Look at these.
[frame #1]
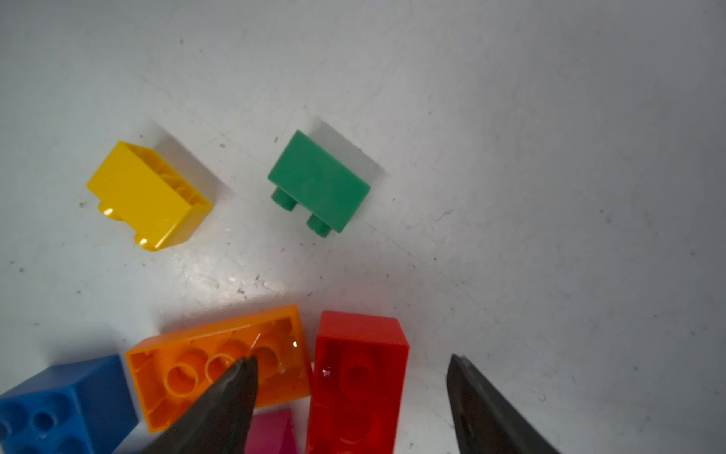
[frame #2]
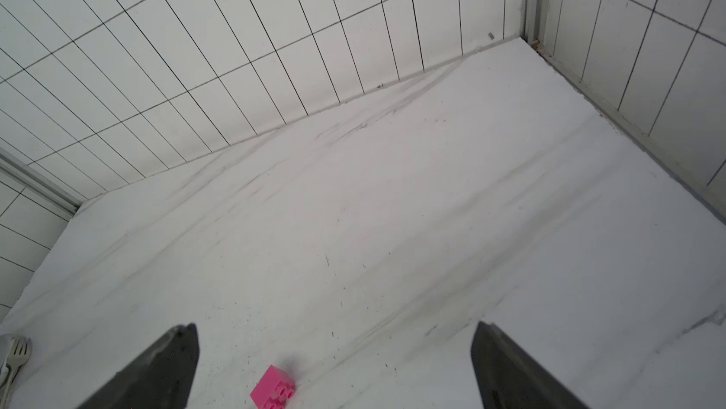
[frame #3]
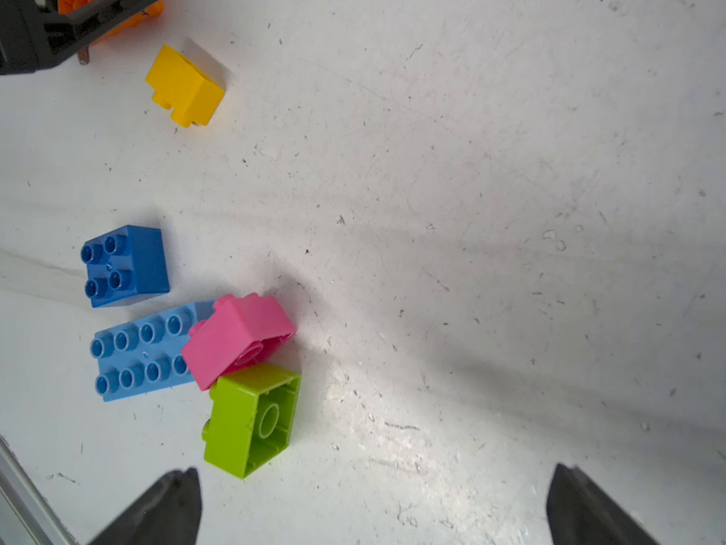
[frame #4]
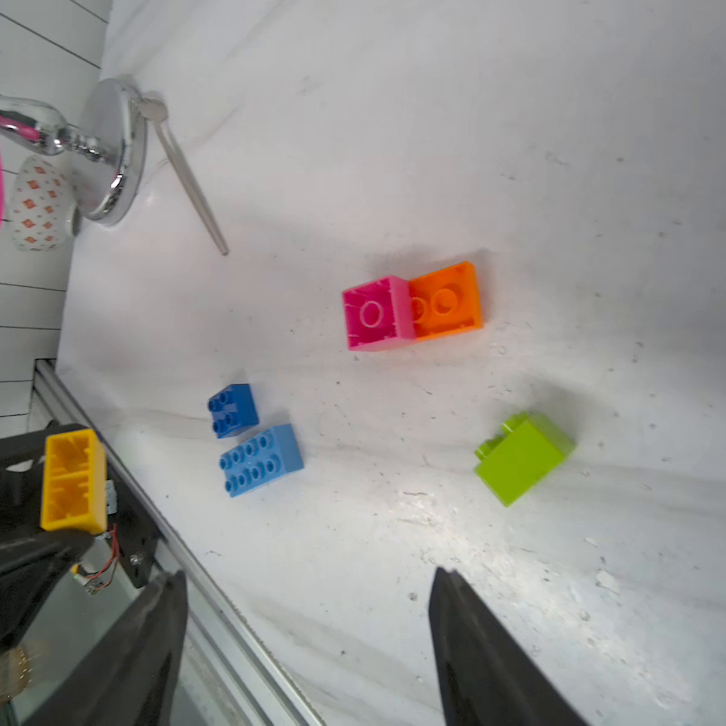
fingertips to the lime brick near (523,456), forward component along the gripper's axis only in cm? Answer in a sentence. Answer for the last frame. It's 7.1 cm.
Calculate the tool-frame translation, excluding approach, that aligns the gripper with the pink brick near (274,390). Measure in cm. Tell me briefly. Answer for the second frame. 6.0 cm left and 21.2 cm down.
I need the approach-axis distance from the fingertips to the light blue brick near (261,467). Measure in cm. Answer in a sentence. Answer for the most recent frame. It's 15.9 cm.
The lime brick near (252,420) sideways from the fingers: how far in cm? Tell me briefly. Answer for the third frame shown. Roughly 4.5 cm left for the lime brick near (252,420).
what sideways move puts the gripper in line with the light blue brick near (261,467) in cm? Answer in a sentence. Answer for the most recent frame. That's 3.5 cm left.
